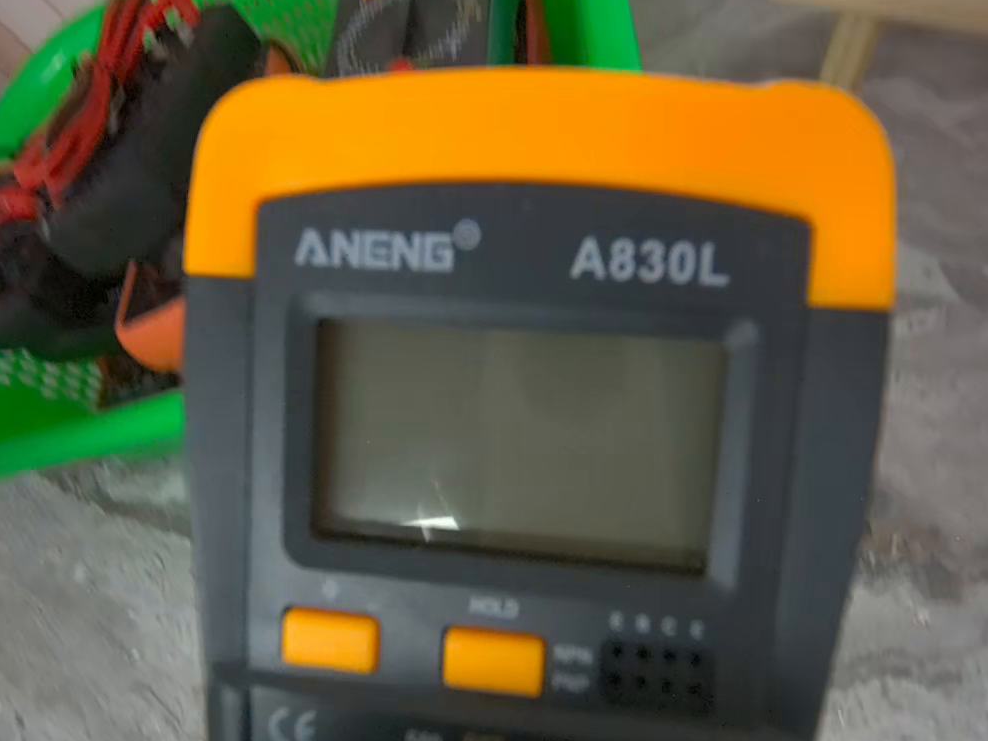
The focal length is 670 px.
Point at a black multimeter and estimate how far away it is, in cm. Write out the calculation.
Position in the image: (542, 289)
Opposite edges: (196, 557), (853, 557)
Size in the image = 853 - 196 = 657 px
Real size: about 6.5 cm
Depth = focal length * real size / size in the image = 670 * 6.5 / 657 = 6.6 cm
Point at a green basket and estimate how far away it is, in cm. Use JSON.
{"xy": [2, 410], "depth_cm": 34.0}
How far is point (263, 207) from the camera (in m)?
0.067
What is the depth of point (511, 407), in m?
0.066
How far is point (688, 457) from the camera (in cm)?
6.4
